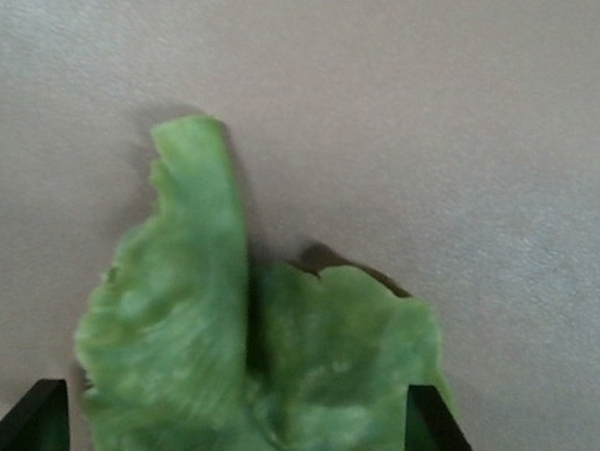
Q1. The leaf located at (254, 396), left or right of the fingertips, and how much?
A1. right 5 millimetres

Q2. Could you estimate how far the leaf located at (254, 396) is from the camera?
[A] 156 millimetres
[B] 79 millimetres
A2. [A] 156 millimetres

